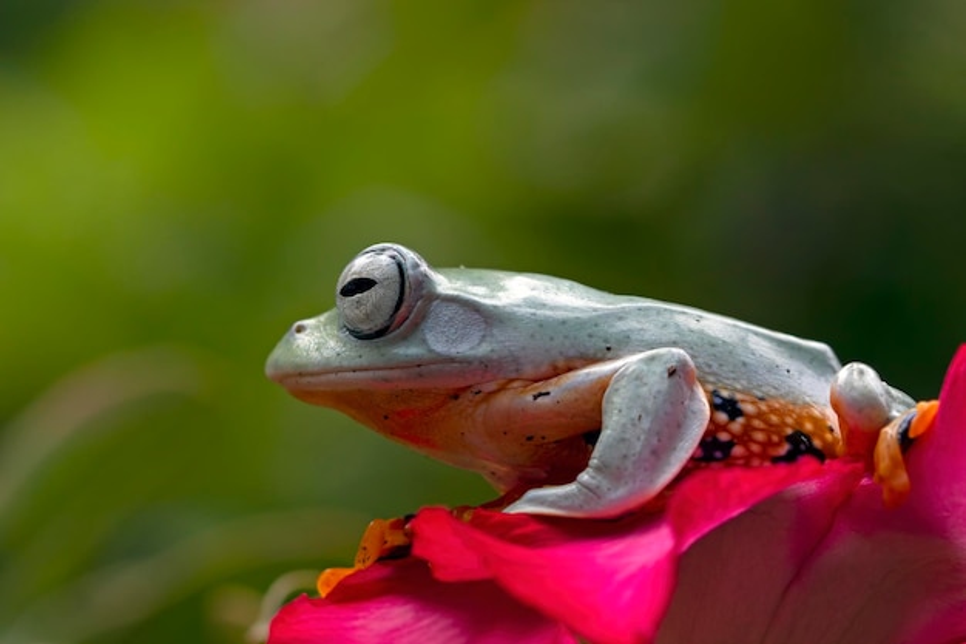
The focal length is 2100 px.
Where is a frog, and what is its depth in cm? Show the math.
Pixel: (576, 382)
Opposite edges: (280, 345), (909, 437)
Apparent size = sqrt((909 - 280)**2 + (437 - 345)**2) = 636 px
Actual size ~ 5.6 cm
Distance = focal length * actual size / apparent size = 2100 * 5.6 / 636 = 18.5 cm
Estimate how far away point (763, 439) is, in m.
0.180
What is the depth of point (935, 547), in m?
0.175
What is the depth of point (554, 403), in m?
0.181
